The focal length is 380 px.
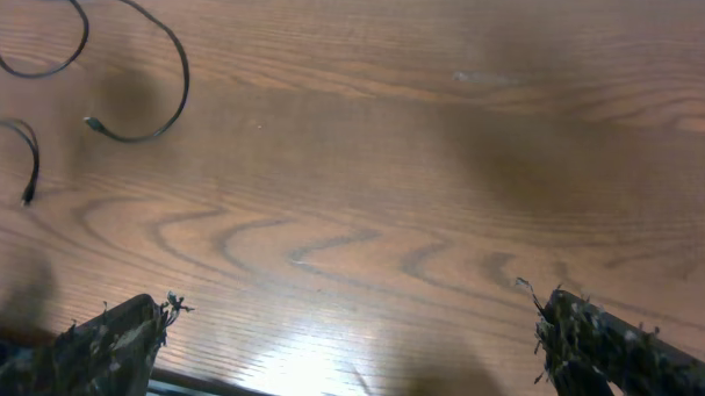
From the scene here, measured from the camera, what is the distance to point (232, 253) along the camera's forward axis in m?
0.47

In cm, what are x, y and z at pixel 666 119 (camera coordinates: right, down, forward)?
(38.2, -9.6, 46.1)

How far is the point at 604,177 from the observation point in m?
0.45

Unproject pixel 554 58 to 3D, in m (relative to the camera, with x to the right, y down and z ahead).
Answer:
(0.265, -0.183, 0.493)

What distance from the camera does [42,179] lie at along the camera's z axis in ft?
1.71

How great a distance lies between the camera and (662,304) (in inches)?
16.29

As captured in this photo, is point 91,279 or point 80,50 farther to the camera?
point 80,50

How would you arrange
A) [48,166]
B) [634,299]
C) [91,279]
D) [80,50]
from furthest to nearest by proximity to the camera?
[80,50] > [48,166] > [91,279] > [634,299]

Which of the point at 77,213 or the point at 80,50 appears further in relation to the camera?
the point at 80,50

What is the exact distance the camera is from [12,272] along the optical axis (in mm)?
491

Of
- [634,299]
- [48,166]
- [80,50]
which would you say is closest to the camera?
[634,299]

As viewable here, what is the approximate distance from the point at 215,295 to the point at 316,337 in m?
0.14

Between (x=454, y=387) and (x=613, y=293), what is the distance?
0.20 m

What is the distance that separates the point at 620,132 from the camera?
463mm

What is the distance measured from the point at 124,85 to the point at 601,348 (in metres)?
0.64

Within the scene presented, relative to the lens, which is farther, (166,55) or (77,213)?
(166,55)

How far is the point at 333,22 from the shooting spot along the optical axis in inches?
21.13

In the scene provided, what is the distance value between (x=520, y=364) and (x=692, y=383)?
1.342 feet

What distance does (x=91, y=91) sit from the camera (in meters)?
0.55

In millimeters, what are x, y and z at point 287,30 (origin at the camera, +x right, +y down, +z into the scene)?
(-94, -243, 540)

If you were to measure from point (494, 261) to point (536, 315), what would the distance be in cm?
7.1

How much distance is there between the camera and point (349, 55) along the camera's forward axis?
1.712 ft
